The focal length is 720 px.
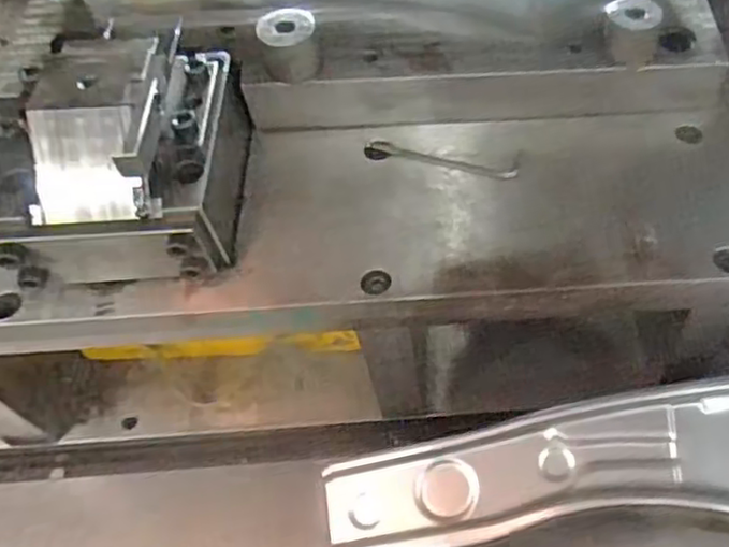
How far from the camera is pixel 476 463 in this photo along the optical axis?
52.7 cm

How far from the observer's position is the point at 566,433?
1.722 ft

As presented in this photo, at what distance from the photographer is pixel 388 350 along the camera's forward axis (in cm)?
64.0

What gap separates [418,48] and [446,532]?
35.8 cm

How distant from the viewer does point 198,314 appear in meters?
0.51

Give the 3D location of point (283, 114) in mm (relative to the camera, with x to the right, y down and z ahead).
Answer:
(-55, -118, 556)

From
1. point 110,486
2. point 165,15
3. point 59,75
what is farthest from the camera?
point 110,486

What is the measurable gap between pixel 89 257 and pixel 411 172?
0.717 feet

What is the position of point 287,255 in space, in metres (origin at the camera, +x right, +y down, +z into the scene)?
(-0.049, -0.013, 0.517)

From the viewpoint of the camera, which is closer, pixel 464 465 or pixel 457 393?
pixel 464 465

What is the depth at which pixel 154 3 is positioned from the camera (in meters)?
0.60

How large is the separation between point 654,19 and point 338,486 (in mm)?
404

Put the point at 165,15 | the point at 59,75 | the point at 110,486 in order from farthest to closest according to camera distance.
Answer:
the point at 110,486, the point at 165,15, the point at 59,75

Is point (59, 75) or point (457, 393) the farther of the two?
point (457, 393)

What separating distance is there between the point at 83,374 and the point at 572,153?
1.602 feet

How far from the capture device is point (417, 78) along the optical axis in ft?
1.75

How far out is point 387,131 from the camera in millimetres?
562

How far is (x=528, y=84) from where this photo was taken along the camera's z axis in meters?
0.53

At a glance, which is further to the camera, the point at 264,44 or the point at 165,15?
the point at 165,15

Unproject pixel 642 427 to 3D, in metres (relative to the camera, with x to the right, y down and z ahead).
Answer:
(0.209, 0.116, 0.514)

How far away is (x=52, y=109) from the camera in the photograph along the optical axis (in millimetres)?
470

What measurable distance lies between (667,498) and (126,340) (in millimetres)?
391

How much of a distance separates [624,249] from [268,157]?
0.27 meters
